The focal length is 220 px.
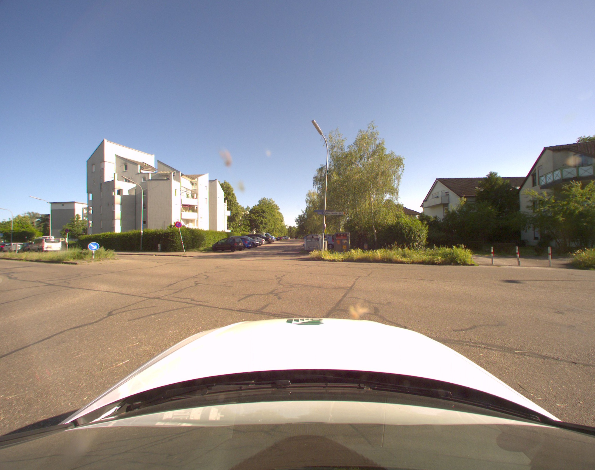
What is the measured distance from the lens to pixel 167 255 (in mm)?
21668

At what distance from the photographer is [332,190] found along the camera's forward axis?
75.2 ft

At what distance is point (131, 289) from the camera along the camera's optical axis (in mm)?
6970

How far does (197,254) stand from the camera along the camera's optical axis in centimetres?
2199

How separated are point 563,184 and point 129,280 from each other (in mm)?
31456

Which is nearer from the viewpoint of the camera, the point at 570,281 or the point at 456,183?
the point at 570,281

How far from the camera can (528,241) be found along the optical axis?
24748mm

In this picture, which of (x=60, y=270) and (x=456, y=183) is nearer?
(x=60, y=270)

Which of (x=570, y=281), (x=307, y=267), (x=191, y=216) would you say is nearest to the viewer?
(x=570, y=281)

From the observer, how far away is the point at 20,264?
51.4ft

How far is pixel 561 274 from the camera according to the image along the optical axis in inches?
337

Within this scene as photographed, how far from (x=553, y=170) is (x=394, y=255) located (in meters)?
17.9

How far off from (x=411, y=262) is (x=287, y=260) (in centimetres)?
787

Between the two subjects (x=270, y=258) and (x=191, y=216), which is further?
(x=191, y=216)

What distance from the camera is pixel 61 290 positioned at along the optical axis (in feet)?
23.9

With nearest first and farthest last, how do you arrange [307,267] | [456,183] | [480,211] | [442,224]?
1. [307,267]
2. [480,211]
3. [442,224]
4. [456,183]

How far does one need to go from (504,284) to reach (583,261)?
823 centimetres

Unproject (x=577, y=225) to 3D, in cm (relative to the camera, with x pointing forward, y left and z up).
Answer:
(1588, -1970, 58)

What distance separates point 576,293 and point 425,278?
339cm

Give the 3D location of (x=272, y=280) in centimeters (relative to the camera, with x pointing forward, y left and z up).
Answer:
(801, 105, -165)

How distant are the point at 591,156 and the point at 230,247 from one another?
31.8 m

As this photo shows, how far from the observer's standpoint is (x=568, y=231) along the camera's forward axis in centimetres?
1572

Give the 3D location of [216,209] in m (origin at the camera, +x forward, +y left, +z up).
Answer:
(56.67, 21.63, 6.10)
